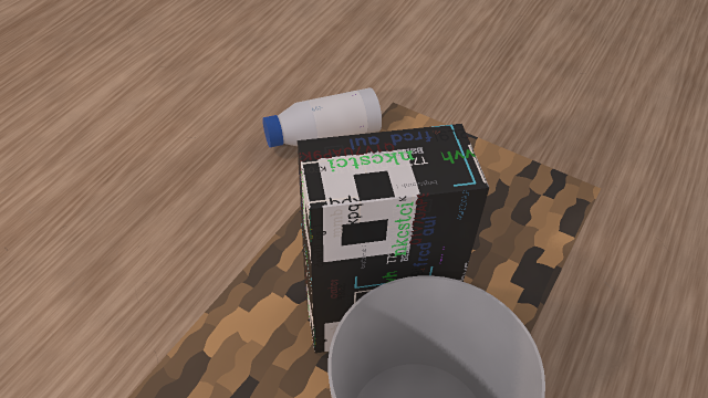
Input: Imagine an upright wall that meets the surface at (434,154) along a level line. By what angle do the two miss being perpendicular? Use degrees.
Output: 0°
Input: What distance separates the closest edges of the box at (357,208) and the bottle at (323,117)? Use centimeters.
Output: 16 cm
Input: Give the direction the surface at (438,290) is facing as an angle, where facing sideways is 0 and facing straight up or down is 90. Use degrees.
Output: 5°
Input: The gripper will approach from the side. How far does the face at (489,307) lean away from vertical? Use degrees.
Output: 4°
